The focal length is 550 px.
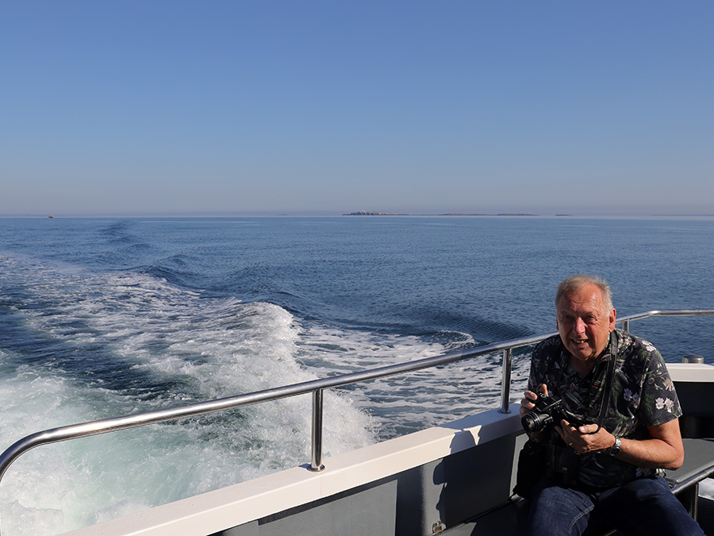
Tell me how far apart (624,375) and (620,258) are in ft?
130

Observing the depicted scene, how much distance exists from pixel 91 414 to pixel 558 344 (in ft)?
21.8

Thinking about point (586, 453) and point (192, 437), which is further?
point (192, 437)

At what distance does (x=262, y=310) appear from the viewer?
587 inches

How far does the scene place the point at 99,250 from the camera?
3591cm

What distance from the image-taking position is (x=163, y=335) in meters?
11.5

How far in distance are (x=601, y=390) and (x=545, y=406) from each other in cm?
25

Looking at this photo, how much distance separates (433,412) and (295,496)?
6.06 metres

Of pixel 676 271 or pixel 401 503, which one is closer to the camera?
pixel 401 503

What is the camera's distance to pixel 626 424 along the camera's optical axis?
223 centimetres

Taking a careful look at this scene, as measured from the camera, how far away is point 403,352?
11.8 metres

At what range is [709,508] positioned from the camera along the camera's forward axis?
3.51m

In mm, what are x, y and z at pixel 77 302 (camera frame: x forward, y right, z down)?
(15234, -7497, 920)

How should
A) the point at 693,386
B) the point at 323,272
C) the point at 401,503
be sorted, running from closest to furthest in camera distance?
1. the point at 401,503
2. the point at 693,386
3. the point at 323,272

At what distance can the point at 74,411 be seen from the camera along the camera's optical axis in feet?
24.0

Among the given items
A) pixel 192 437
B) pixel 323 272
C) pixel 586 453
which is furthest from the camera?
pixel 323 272

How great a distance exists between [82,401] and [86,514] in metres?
2.91

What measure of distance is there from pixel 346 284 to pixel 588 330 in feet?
69.7

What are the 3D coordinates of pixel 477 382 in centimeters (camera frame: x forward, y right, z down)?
(932, 205, 195)

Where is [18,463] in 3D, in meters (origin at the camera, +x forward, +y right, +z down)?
(5.51, -3.27, 1.89)

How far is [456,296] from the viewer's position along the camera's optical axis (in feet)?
65.4

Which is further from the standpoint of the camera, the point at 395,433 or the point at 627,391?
the point at 395,433

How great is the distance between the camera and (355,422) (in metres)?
7.44
